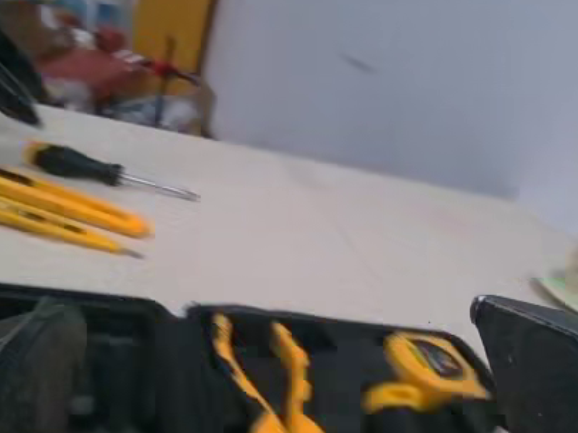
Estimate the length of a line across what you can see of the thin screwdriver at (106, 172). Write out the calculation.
Real span ≈ 15.9 cm
Edges: (26, 152), (199, 195)
Span in the image = √((199 − 26)² + (195 − 152)²) = 178 px
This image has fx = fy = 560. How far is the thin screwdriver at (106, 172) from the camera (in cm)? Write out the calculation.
Distance = focal length × real span / span in the image = 560 × 15.9 / 178 = 50.0 cm
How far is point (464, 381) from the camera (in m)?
0.316
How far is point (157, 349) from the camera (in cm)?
27.7
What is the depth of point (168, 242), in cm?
44.1
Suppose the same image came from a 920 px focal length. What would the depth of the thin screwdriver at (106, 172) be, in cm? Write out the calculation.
Distance = focal length × real span / span in the image = 920 × 15.9 / 178 = 82.2 cm
